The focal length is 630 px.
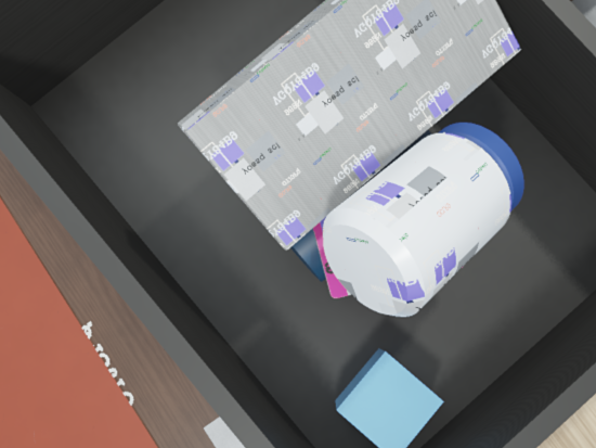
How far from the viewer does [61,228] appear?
0.477 metres

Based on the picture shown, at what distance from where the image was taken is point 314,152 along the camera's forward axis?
35.0 cm

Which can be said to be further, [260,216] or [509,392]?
[509,392]

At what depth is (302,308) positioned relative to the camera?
45.7cm

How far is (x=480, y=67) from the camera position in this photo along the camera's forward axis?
365mm

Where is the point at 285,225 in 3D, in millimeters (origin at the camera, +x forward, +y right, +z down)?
(356, -7, 1)

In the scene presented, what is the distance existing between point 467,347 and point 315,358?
109 mm

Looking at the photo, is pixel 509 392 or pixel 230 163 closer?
pixel 230 163

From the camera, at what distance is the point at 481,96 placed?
0.476 meters

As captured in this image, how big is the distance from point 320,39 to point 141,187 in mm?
203

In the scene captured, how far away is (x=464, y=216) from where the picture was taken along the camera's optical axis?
0.317 meters

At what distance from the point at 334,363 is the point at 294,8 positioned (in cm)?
27.0

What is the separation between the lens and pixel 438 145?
0.339 meters

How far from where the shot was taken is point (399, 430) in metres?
0.395

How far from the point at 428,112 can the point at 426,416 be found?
0.189 m

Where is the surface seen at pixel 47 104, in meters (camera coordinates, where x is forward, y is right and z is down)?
(0.489, -0.188, -0.089)

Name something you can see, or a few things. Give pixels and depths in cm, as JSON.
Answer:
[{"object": "jar", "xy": [423, 218], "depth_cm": 30.6}, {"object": "block", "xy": [387, 404], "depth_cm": 39.8}, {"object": "box", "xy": [354, 81], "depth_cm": 34.5}]
